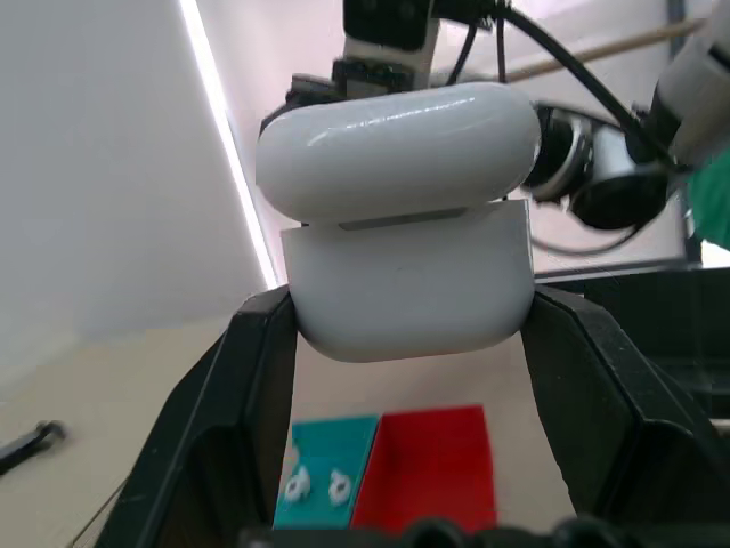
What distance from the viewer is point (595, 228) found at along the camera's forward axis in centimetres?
35.0

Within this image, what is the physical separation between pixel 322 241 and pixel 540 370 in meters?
0.050

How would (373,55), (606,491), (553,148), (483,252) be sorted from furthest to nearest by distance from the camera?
(553,148) → (373,55) → (483,252) → (606,491)

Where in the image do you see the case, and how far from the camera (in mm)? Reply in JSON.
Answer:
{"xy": [405, 268], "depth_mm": 90}

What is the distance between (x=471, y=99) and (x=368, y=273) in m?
0.037

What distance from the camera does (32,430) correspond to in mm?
468

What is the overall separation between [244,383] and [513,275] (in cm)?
5.4

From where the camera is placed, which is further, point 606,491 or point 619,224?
point 619,224

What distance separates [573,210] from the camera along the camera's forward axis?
1.145ft

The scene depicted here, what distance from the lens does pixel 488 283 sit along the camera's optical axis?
0.088 metres

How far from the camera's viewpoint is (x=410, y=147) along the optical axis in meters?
0.073

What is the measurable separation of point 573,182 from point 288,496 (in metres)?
0.298

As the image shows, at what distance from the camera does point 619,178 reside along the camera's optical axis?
311 millimetres

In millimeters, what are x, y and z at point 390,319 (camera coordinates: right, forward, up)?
(5, 90, -8)

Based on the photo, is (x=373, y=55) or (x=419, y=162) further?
(x=373, y=55)

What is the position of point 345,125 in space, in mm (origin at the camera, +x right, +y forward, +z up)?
(-3, 74, 25)

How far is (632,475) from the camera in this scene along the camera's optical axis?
0.203 ft

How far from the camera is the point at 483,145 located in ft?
0.238
